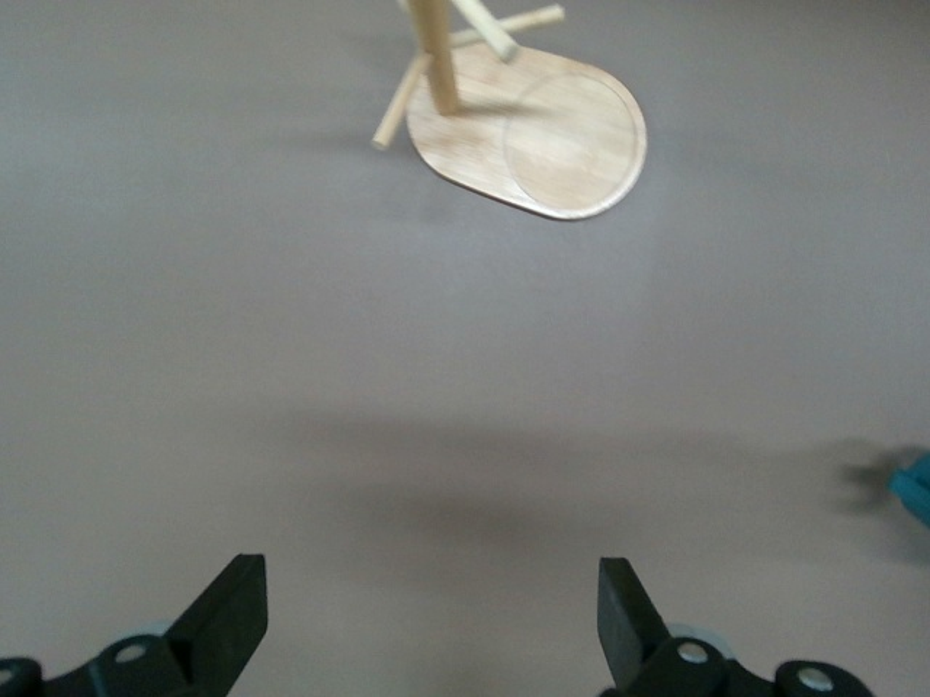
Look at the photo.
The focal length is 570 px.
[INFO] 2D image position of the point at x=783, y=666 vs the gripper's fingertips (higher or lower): Lower.
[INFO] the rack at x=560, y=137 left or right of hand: Right.
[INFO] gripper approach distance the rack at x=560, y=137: 0.36 m.
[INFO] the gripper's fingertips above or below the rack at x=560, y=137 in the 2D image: Below.
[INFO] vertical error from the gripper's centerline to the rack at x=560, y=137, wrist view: Up: 0.23 m.
